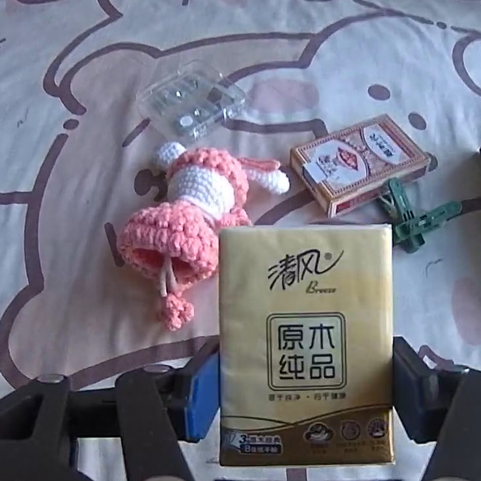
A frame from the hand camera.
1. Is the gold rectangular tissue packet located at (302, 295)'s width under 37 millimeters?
no
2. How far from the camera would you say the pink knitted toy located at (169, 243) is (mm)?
260 millimeters
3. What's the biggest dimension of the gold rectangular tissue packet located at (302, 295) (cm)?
6.9 centimeters
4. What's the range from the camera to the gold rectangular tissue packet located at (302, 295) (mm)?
136 millimeters
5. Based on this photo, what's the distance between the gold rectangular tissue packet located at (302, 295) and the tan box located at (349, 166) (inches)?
8.8 inches
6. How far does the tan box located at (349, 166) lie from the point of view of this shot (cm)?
34.8 centimeters
